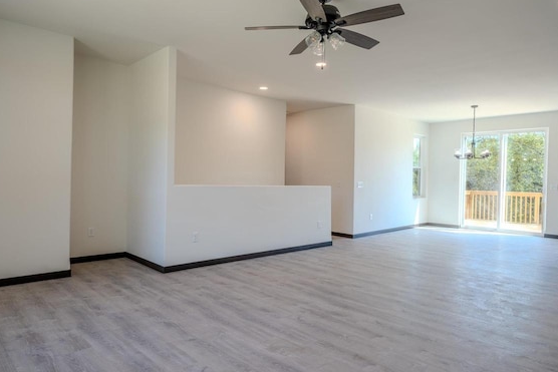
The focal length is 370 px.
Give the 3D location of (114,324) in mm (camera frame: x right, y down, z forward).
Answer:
(-1314, 1108, 2919)

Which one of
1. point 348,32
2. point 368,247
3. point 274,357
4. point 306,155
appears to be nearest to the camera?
point 274,357

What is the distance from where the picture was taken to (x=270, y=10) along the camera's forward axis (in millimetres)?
3434

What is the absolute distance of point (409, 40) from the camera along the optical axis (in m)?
4.12

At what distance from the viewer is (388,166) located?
333 inches

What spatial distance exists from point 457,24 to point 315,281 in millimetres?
3086

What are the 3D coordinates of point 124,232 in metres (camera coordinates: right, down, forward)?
(-2.24, 0.67, 5.31)

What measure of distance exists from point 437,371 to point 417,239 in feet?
18.2

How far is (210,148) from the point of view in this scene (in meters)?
6.30

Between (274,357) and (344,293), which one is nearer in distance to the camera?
(274,357)

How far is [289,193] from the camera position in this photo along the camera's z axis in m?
6.00

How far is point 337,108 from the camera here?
790cm

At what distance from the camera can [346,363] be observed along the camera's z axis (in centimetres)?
241

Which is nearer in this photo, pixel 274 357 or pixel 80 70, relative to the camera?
pixel 274 357

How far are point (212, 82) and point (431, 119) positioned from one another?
19.4 feet

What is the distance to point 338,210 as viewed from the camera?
25.8 feet

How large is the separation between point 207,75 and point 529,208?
302 inches

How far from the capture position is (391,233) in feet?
27.4

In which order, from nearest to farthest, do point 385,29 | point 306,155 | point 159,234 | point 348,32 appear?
point 348,32, point 385,29, point 159,234, point 306,155

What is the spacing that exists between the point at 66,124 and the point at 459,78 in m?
5.39

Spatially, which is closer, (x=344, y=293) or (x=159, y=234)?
(x=344, y=293)

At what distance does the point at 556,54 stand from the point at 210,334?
496cm

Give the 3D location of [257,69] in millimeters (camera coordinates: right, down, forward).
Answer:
(-312, -1670, 5289)
